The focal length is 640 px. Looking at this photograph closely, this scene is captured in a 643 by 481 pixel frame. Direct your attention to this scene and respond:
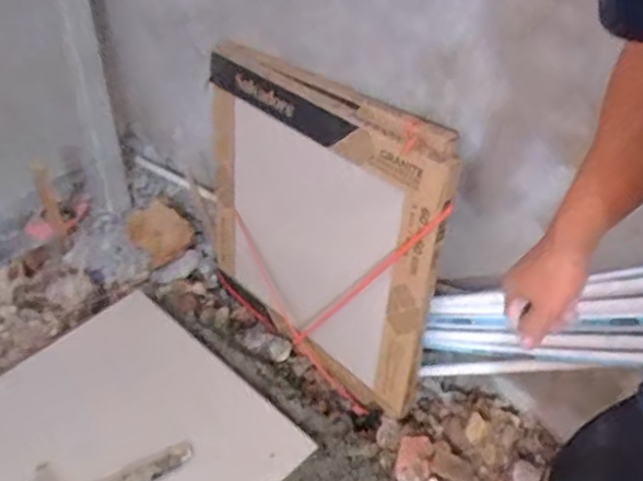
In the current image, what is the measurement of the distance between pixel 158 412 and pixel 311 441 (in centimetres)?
33.8

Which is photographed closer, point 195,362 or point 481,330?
point 481,330

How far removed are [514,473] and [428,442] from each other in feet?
0.531

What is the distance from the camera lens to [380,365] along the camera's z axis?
1269mm

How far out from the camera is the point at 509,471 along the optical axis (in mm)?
1181

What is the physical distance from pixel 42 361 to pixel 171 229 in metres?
0.493

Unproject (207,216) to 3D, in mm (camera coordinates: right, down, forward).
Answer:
(-312, -64, 1759)

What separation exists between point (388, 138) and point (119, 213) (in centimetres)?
107.6

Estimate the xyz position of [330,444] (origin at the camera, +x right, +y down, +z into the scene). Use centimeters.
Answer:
(1.8, 39.0, 123.3)

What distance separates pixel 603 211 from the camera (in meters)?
0.501

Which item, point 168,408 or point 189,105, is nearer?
point 168,408

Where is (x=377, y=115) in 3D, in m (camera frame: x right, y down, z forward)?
(0.094, -0.209, 1.078)

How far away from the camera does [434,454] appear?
1.205m

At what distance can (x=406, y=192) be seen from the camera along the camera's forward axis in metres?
1.028

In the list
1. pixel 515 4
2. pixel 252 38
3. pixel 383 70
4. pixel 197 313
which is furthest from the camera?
pixel 197 313

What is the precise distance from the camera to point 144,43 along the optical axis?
1628 millimetres

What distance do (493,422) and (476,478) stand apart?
5.04 inches

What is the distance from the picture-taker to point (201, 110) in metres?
1.879

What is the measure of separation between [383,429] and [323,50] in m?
0.727

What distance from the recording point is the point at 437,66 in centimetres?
101.7

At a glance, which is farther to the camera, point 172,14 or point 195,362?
point 172,14

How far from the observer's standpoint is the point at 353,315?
121.8cm

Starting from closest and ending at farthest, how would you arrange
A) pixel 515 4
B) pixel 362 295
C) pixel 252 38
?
pixel 515 4 < pixel 362 295 < pixel 252 38
